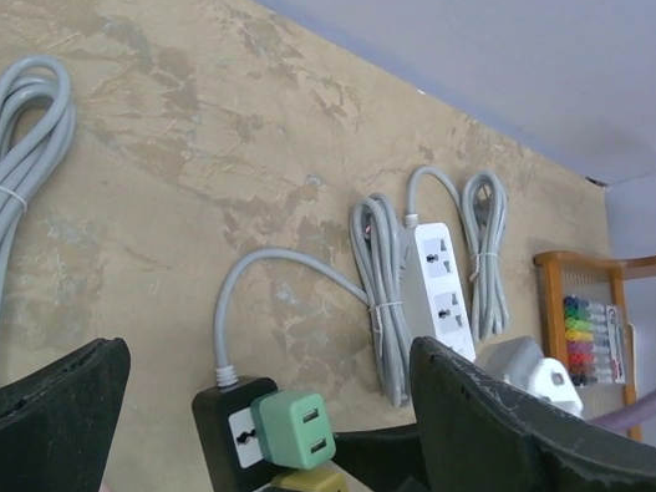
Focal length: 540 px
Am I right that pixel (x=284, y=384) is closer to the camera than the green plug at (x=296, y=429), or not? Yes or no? no
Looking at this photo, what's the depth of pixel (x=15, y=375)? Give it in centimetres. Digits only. 27.8
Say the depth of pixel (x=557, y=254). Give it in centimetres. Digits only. 62.3
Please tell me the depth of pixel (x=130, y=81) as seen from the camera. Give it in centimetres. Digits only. 35.6
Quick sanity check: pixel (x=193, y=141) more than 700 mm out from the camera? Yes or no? no
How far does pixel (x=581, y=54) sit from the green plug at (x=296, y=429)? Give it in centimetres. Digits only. 44.4
